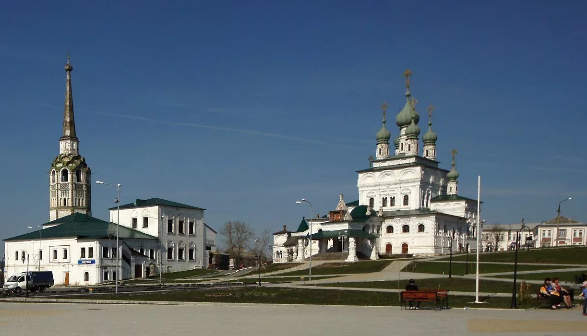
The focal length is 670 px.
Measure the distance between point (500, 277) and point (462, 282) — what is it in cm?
444

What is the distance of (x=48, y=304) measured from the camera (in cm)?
3462

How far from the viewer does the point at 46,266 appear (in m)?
78.2

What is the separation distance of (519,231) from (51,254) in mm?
60746

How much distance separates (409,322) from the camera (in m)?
21.7

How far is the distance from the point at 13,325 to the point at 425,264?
159 ft

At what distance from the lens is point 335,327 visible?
66.7 feet

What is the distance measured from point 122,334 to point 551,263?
5134cm

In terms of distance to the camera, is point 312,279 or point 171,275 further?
point 171,275

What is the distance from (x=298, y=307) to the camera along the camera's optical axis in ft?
96.8

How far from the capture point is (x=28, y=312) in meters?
28.1

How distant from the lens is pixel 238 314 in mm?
25941

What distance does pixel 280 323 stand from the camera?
858 inches

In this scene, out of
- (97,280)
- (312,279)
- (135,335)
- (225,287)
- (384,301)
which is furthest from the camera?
(97,280)

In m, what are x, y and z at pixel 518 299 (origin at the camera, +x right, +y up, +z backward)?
(9.88, -5.79, -29.81)

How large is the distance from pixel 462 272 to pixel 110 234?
133 ft

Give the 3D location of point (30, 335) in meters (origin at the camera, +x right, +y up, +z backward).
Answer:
(-7.32, -4.67, -18.59)

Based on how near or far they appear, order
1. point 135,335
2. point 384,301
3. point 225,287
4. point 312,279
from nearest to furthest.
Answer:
point 135,335, point 384,301, point 225,287, point 312,279

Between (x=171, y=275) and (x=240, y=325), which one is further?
(x=171, y=275)

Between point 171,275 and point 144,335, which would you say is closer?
point 144,335

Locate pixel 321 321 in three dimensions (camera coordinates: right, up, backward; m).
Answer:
(0.92, -5.11, -22.45)

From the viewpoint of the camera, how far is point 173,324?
2153cm

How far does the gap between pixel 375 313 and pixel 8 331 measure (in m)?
13.0
